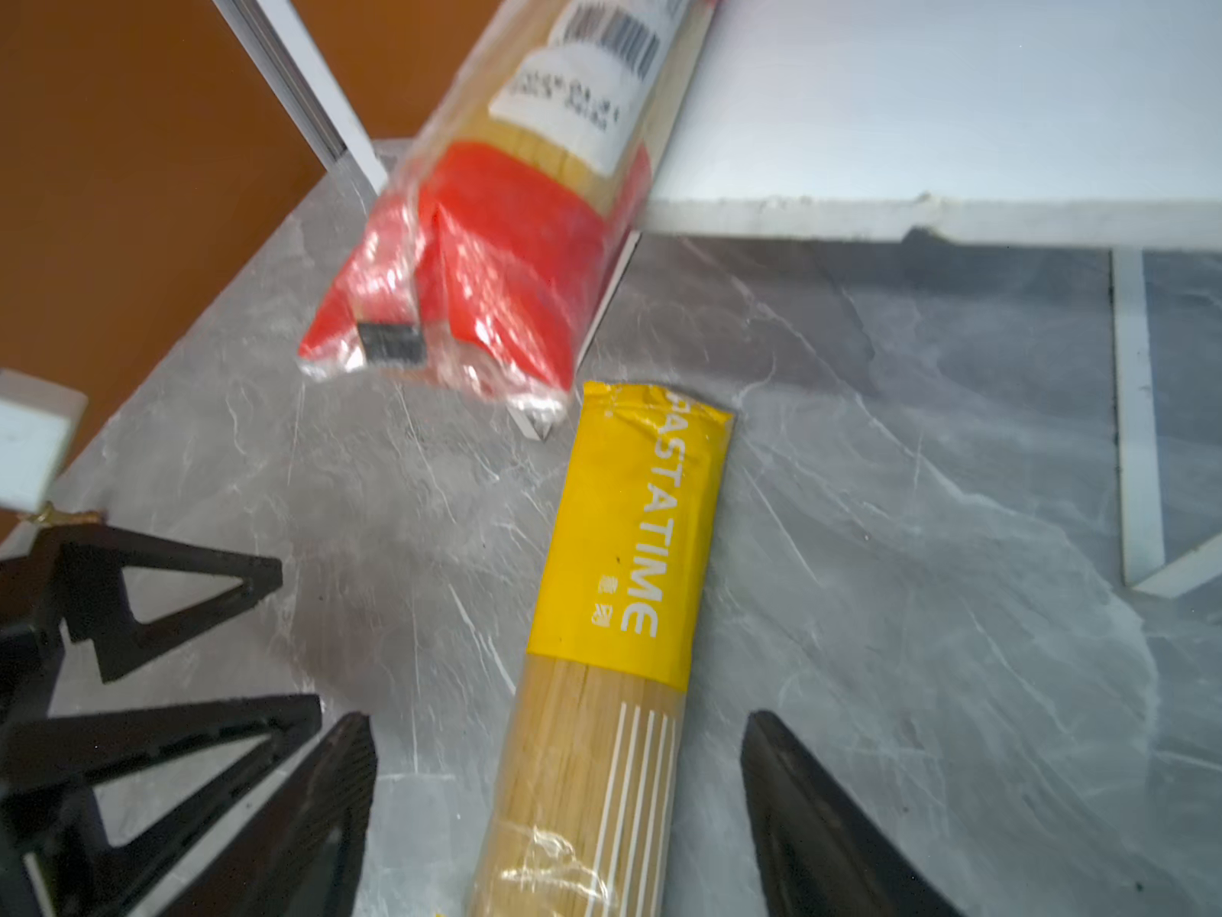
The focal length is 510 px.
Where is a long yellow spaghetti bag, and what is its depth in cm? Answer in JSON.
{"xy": [585, 781], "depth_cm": 19.7}
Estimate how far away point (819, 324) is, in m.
0.314
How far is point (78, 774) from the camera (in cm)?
13.5
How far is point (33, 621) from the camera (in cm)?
16.8
